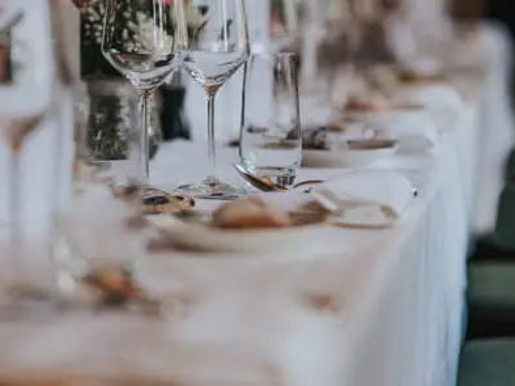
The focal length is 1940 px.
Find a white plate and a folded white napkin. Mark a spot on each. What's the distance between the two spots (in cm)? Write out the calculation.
White plate: pixel (234, 237), depth ≈ 149.9 cm
Folded white napkin: pixel (366, 198), depth ≈ 170.6 cm
Offset across the image ≈ 12.0 cm
Depth offset = 170.6 − 149.9 = 20.7 cm
Straight-line distance = √(offset across the image² + depth offset²) = √(12.0² + 20.7²) = 23.9 cm
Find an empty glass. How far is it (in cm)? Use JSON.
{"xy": [17, 71], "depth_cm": 141.3}
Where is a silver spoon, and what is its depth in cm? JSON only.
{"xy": [268, 182], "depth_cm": 180.8}
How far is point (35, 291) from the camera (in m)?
1.358
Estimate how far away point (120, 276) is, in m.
1.376
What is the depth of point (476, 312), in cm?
230.5
